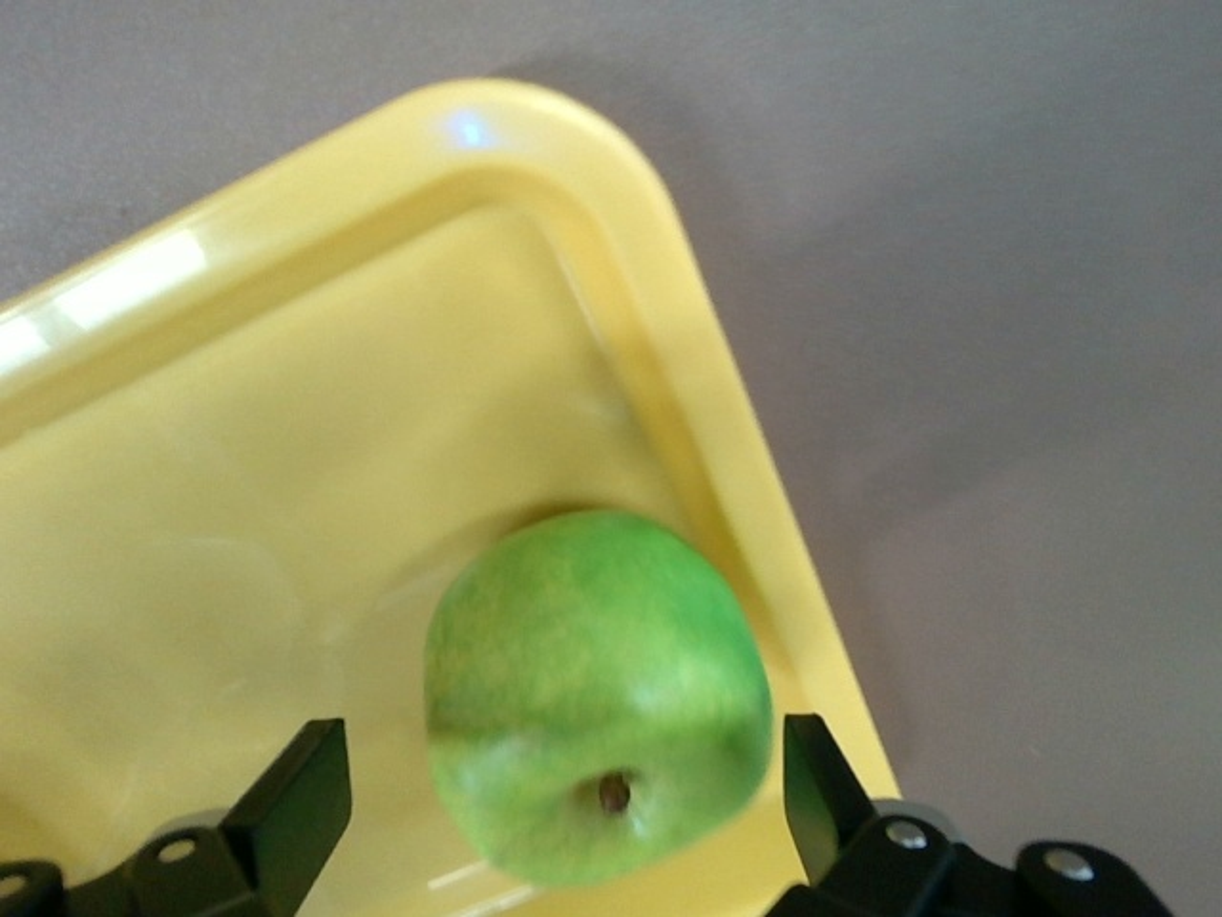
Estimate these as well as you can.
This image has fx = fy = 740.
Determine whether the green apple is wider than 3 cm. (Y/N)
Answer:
Y
